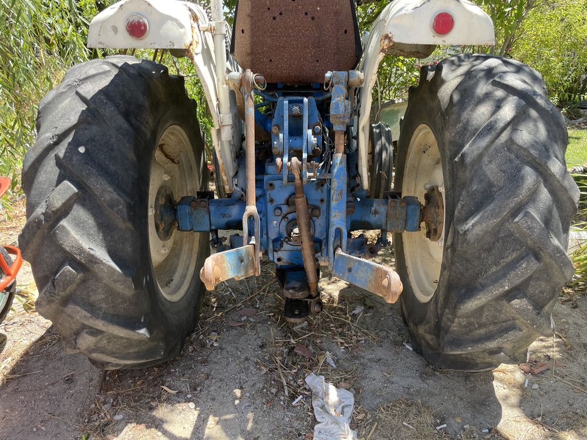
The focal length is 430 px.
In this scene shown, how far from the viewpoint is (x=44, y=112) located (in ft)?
5.56

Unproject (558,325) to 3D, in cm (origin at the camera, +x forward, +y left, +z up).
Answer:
(262, -162, -65)

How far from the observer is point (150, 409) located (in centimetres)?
202

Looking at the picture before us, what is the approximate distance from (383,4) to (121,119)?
152 inches

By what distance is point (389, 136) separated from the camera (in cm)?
367

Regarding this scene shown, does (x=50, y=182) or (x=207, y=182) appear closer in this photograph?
(x=50, y=182)

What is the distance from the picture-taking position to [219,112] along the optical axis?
1962 mm

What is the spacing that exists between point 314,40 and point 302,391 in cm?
177

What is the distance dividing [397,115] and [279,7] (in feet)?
9.03

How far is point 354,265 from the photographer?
1682 millimetres

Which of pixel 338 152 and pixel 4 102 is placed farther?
pixel 4 102

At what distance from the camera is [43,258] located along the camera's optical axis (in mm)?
1535

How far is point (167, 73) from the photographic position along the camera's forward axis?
2.13m

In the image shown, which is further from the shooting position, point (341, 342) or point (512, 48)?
point (512, 48)

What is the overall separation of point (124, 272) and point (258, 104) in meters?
1.55

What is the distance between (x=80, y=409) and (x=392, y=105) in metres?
3.91

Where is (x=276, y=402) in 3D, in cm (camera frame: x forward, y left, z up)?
(203, 8, -86)

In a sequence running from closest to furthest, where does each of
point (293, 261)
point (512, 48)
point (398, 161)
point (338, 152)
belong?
1. point (338, 152)
2. point (293, 261)
3. point (398, 161)
4. point (512, 48)

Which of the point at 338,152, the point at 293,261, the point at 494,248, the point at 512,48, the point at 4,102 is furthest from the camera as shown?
the point at 512,48

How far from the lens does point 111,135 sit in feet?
5.44

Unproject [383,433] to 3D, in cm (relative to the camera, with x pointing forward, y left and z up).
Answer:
(187, -39, -93)

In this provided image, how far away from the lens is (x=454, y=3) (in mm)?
1600

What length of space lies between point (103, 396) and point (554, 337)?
249 centimetres
